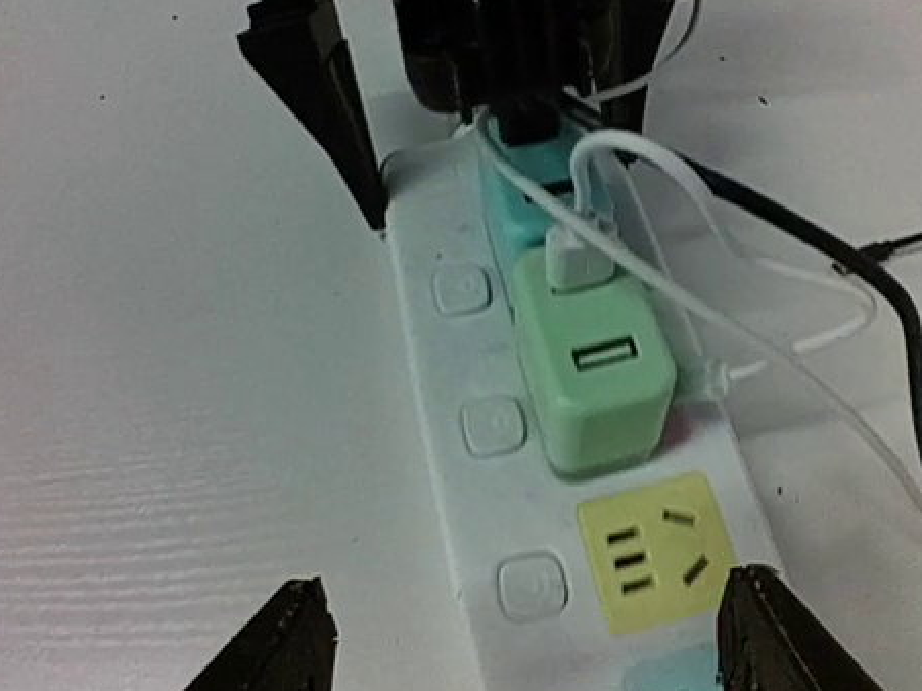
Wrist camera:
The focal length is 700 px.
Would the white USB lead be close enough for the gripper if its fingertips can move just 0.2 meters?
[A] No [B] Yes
B
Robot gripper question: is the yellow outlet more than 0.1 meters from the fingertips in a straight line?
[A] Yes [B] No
B
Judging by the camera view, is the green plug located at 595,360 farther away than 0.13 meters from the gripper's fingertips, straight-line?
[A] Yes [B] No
B
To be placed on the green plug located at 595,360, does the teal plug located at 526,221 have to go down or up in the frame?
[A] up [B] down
B
